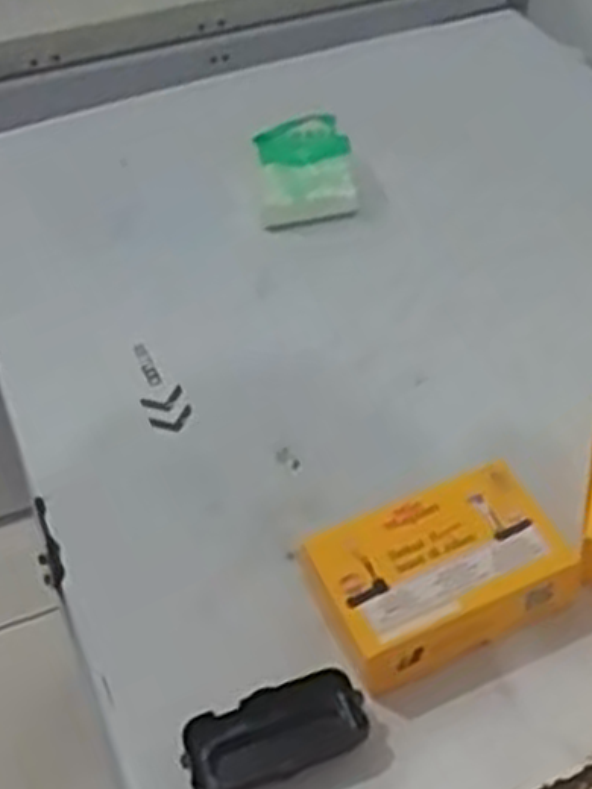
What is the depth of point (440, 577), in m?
0.741
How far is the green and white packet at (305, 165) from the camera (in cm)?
115.0
